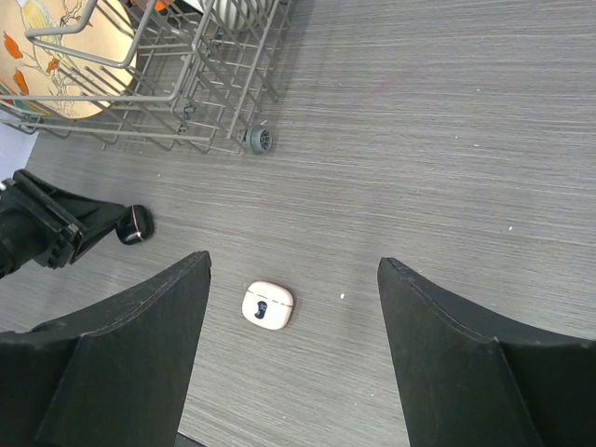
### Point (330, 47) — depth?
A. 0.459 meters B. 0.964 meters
A

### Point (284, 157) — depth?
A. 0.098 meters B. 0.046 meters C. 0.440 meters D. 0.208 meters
C

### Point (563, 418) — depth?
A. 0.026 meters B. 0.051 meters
B

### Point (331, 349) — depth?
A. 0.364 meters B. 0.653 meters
A

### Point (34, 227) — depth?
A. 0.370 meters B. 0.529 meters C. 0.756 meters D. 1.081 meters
A

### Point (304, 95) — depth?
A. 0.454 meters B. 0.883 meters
A

